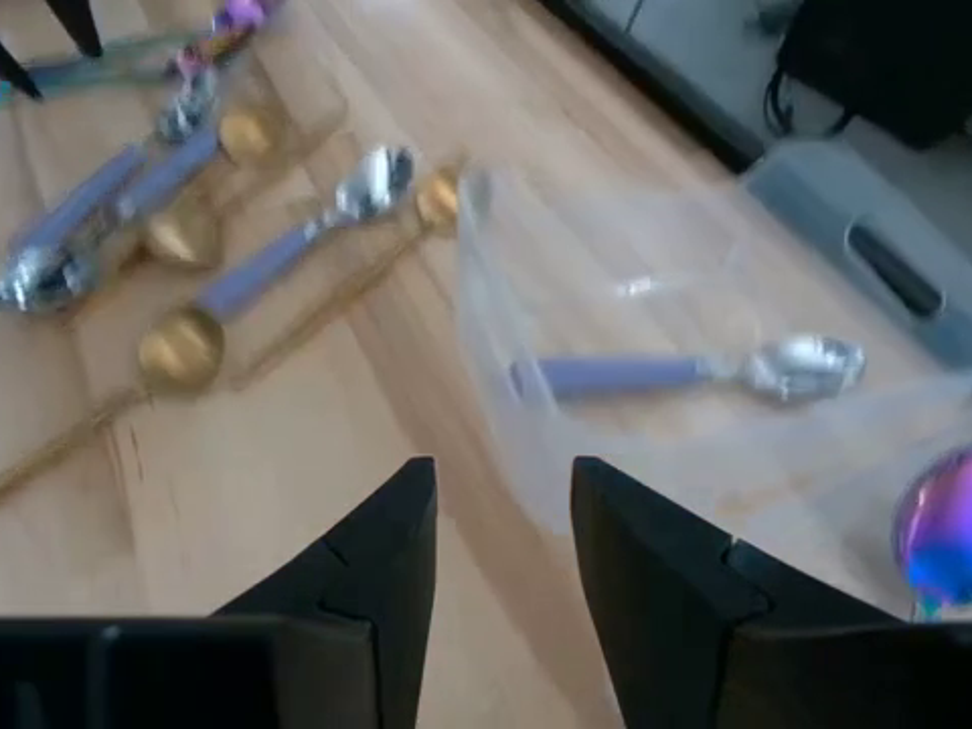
Trimming the picture strip by strip from its bottom, does the iridescent spoon at (966, 509) survive longer than the silver spoon at (371, 191)?

no

If you swept your eyes down from the top edge of the picture, which of the iridescent spoon at (966, 509) or the silver spoon at (371, 191) would you come to first?

the silver spoon

Would the iridescent spoon at (966, 509) need a longer hook than the silver spoon at (371, 191) to pull it in to the camera?

no

An instruction says 'move ___ from the silver spoon at (371, 191) to reach the iridescent spoon at (966, 509)' in the camera's view. Which word would make it wrong, left or right?

left

Would a robot that believes the iridescent spoon at (966, 509) is further right than the silver spoon at (371, 191) in this view be mistaken?

no

